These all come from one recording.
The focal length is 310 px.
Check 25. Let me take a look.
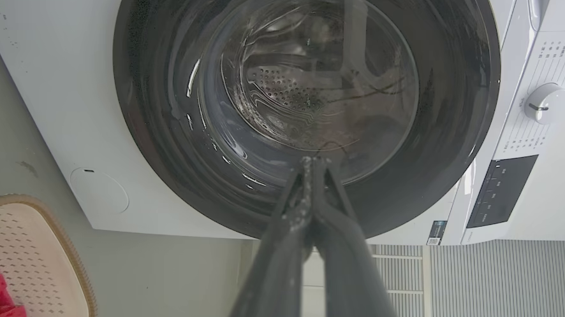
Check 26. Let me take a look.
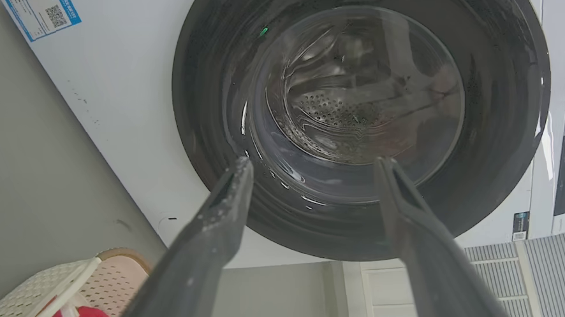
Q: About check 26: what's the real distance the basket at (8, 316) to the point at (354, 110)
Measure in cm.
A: 53 cm
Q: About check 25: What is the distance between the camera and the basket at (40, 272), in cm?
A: 50 cm
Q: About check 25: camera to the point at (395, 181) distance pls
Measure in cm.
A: 47 cm
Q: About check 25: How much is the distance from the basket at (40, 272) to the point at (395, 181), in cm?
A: 55 cm
